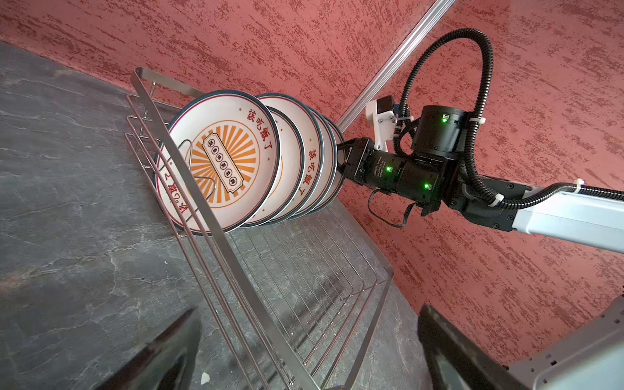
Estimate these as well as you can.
**Question:** how much left or right till im lined up with the sunburst plate seen at x=219, y=158
**Answer:** Left: 11.4 centimeters

**Question:** Question for the scene: gripper goes 50 centimeters ahead in its facing direction — is the sunburst plate seen at x=219, y=158 still beyond it? True or false?
**Answer:** False

